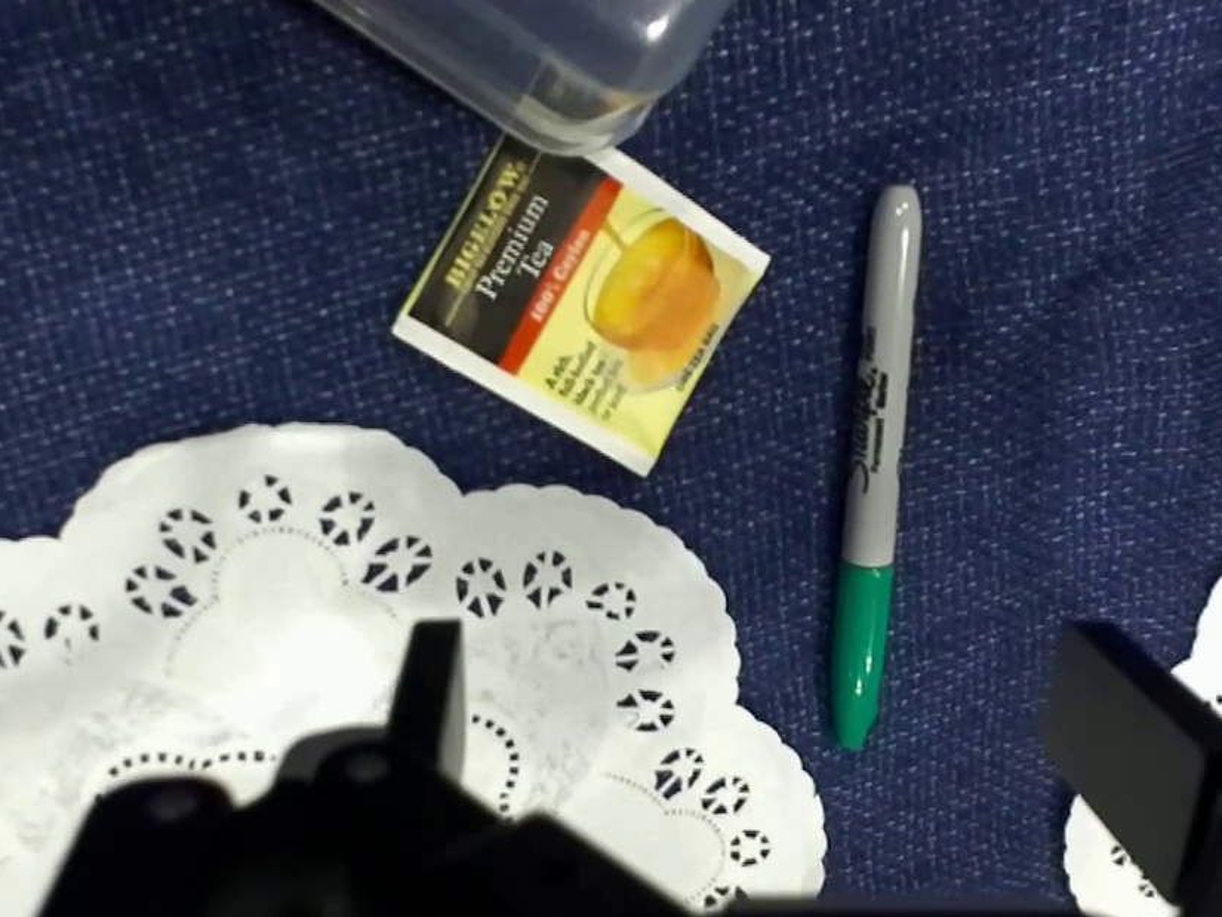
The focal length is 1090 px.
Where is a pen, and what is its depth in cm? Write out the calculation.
Position in the image: (876, 461)
Endpoints: (849, 748), (902, 186)
Size in the image = √((902 − 849)² + (748 − 186)²) = 564 px
Real size ≈ 13.1 cm
Distance = focal length × real size ÷ size in the image = 1090 × 13.1 ÷ 564 = 25.3 cm
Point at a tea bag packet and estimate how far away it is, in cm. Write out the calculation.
Position in the image: (584, 305)
Endpoints: (457, 215), (708, 361)
Size in the image = √((708 − 457)² + (361 − 215)²) = 290 px
Real size ≈ 6.1 cm
Distance = focal length × real size ÷ size in the image = 1090 × 6.1 ÷ 290 = 22.9 cm
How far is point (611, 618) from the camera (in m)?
0.251
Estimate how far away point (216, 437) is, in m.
0.221
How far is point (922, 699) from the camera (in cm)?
27.5
